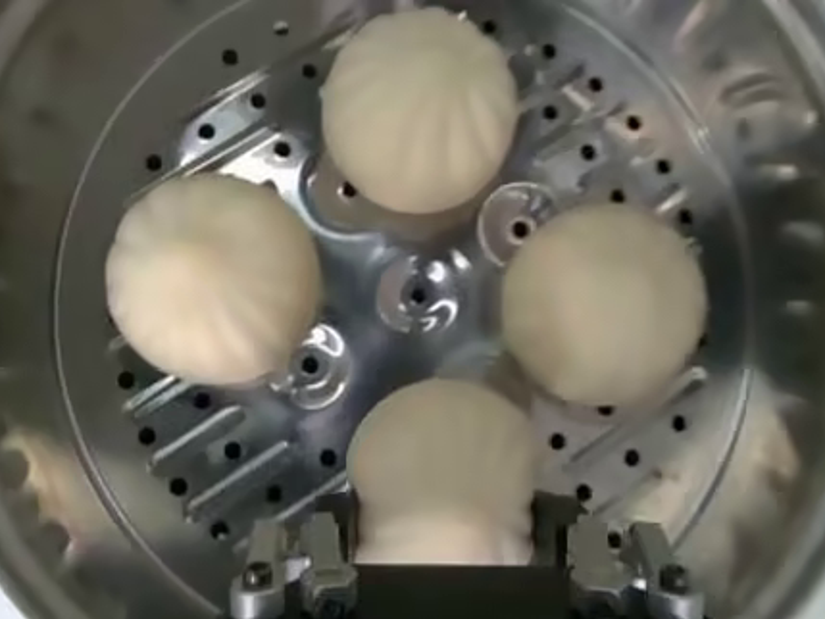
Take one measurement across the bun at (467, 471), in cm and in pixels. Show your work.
Real size ≈ 6.5 cm
Opposite edges: (350, 471), (533, 471)
Apparent size = 533 - 350 = 183 px
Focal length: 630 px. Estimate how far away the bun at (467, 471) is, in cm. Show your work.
Distance from the camera = focal length · real size / apparent size = 630 · 6.5 / 183 = 22.4 cm
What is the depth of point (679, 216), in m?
0.257
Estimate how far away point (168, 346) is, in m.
0.211
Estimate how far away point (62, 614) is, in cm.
17.0
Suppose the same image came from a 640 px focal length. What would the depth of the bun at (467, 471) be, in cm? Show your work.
Distance from the camera = focal length · real size / apparent size = 640 · 6.5 / 183 = 22.7 cm
